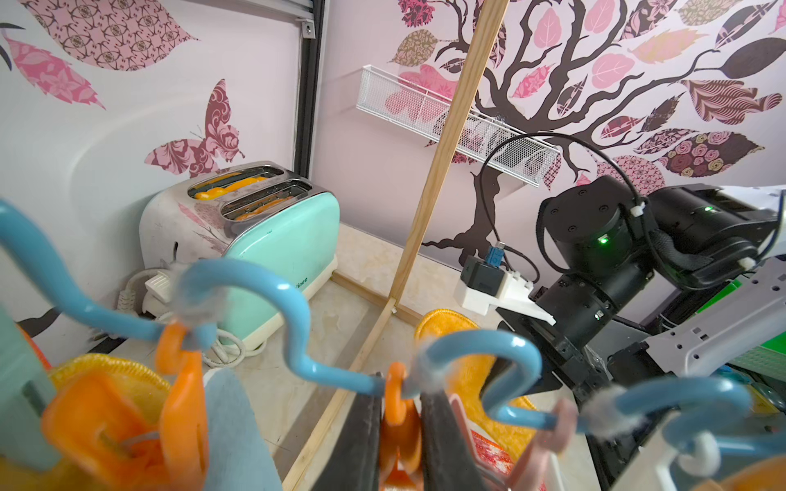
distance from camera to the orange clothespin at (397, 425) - 76mm
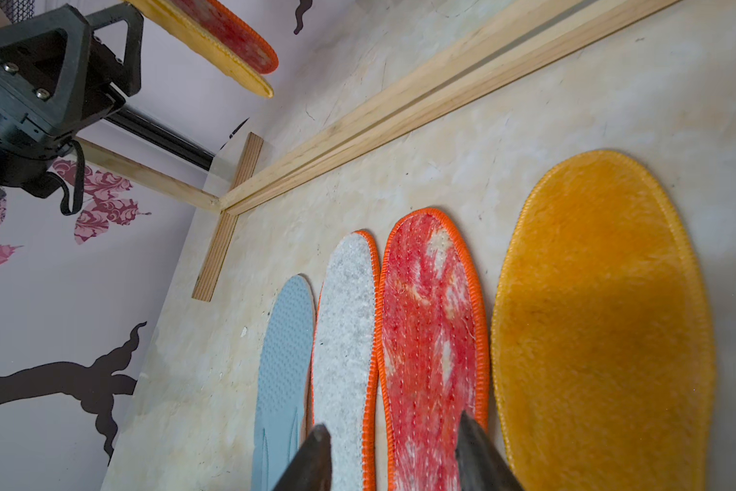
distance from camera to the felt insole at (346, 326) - 238mm
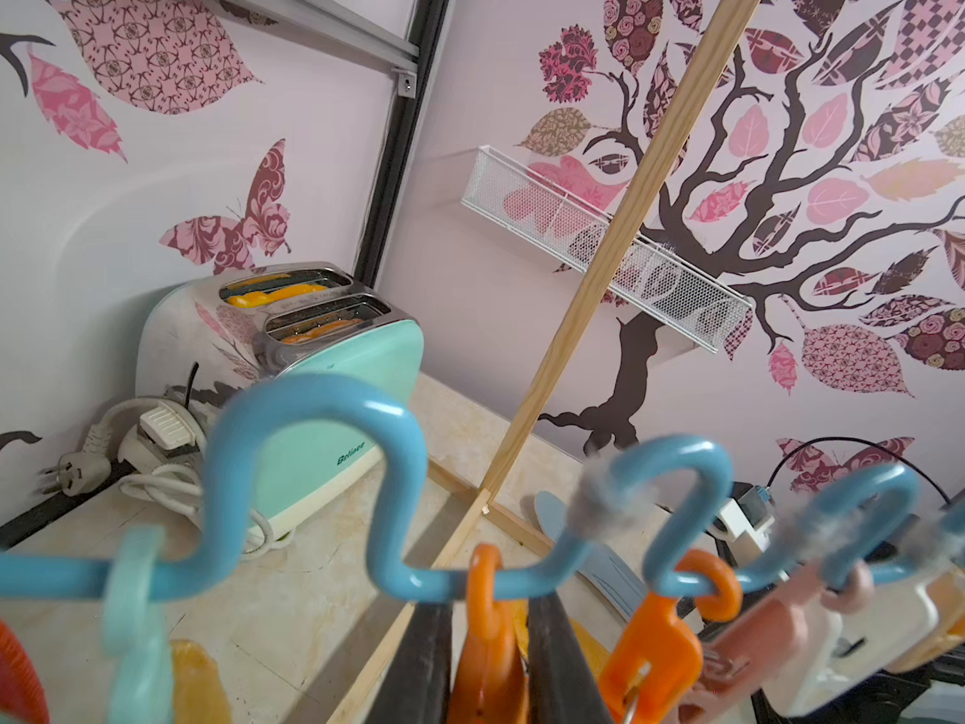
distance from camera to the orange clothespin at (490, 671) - 75mm
